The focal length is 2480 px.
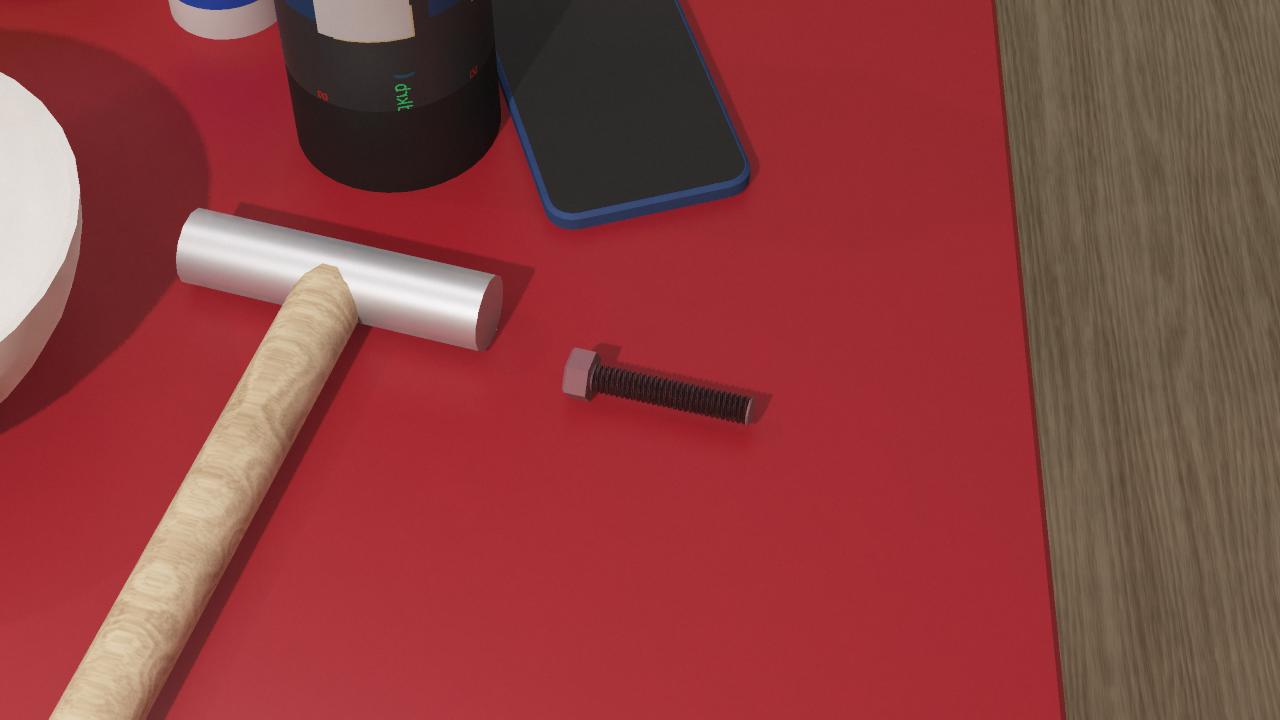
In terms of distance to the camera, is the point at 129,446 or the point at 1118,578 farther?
the point at 1118,578

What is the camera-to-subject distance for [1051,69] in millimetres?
2298

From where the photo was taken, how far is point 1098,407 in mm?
2030

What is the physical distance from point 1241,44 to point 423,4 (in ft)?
5.302

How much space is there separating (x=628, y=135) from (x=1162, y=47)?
4.947 ft

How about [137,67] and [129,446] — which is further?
[137,67]

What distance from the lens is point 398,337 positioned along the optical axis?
0.853m

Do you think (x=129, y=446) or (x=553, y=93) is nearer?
(x=129, y=446)

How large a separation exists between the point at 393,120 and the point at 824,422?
0.615 feet

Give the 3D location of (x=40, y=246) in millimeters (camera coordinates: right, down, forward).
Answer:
(-204, -39, 847)

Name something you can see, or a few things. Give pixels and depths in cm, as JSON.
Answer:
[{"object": "hammer", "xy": [260, 423], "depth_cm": 79.7}]

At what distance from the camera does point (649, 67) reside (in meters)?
0.927

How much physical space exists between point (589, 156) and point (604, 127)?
1.6 cm

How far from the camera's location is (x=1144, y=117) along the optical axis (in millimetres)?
2253

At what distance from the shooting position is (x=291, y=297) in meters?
0.834

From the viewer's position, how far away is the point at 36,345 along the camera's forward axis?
78.8 cm

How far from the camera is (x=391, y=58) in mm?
850

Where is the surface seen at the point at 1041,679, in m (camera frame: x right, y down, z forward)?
(0.122, 0.097, 0.755)
